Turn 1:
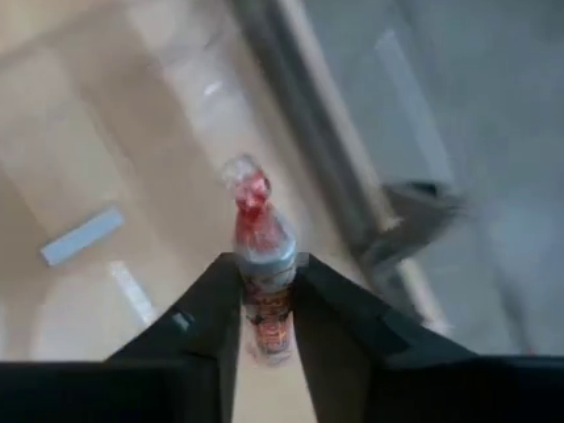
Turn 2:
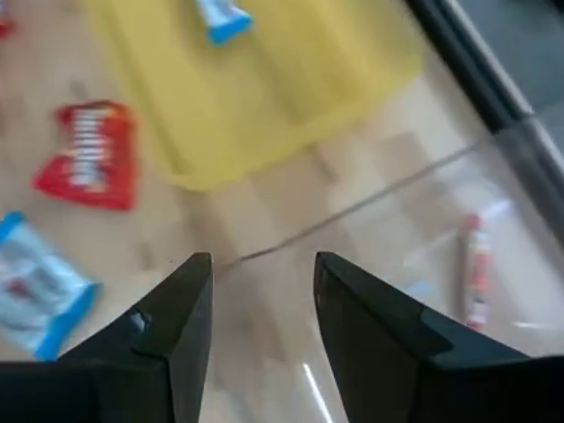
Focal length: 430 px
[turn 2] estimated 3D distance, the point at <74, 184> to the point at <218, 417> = 18.6 cm
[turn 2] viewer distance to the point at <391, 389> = 7.1 cm
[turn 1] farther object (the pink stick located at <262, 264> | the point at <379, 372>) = The pink stick located at <262, 264>
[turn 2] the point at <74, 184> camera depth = 28.6 cm
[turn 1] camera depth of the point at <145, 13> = 20.4 cm
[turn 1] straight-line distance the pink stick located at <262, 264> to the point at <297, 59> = 16.8 cm
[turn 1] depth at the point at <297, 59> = 22.9 cm
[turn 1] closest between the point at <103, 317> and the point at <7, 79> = The point at <7, 79>
